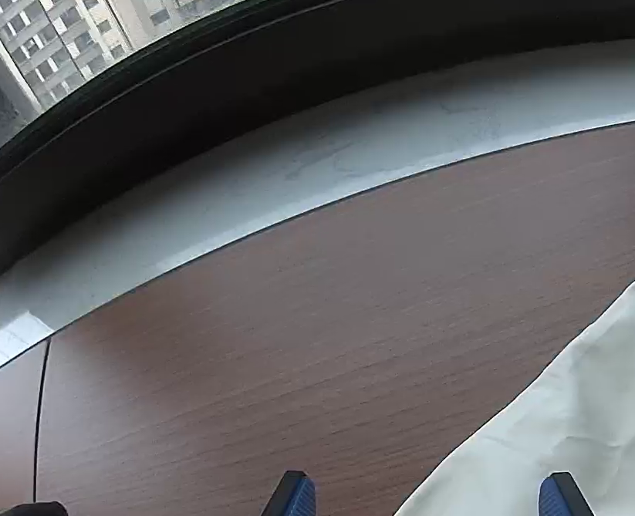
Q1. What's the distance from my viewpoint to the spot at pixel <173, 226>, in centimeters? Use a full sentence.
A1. Looking through the camera, the spot at pixel <173, 226> is about 33.9 centimeters away.

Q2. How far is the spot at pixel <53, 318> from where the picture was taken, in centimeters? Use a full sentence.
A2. The range from the camera to the spot at pixel <53, 318> is 33.5 centimeters.

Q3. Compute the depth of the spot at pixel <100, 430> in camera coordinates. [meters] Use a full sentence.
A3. The range from the camera to the spot at pixel <100, 430> is 0.240 meters.

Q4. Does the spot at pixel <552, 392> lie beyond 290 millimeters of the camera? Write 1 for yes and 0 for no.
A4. 0

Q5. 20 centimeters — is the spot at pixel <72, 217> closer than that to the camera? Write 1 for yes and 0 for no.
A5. 0

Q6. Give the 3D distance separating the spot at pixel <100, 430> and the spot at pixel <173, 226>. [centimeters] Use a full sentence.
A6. Measured in 3D, the distance from the spot at pixel <100, 430> to the spot at pixel <173, 226> is 15.2 centimeters.

